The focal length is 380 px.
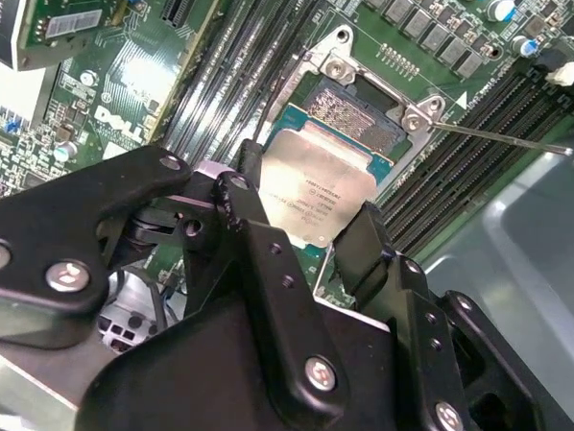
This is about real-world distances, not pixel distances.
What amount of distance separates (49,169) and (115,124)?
0.176 ft

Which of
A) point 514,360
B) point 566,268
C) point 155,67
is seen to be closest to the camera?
point 514,360

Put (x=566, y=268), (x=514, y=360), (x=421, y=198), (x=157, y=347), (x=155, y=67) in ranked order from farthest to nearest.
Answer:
1. (x=421, y=198)
2. (x=155, y=67)
3. (x=566, y=268)
4. (x=514, y=360)
5. (x=157, y=347)

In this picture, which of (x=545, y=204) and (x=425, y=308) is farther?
(x=545, y=204)

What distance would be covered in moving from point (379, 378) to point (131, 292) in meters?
0.248

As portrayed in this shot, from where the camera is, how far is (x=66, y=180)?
7.7cm

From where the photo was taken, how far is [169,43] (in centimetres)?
17.6

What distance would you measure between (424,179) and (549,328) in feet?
0.289

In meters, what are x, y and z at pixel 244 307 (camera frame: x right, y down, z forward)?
(-0.009, 0.018, 0.076)

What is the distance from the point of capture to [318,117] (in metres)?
0.186

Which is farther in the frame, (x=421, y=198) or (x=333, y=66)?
(x=421, y=198)

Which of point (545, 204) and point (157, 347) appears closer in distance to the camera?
point (157, 347)

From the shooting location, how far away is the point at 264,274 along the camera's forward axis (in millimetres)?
76

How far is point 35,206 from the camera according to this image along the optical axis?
6.7 centimetres

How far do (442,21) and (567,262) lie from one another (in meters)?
0.118

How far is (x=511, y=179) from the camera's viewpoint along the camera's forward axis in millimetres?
205

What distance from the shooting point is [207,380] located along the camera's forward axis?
0.059 metres

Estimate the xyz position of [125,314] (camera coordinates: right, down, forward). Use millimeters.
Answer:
(-127, 78, 295)

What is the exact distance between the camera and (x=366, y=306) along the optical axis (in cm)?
11.9

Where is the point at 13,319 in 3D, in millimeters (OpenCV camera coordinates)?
(-39, 15, 53)

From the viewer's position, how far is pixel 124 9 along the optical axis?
162 mm

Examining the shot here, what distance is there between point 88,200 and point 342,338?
0.060 meters

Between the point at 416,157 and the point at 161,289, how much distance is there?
182 mm
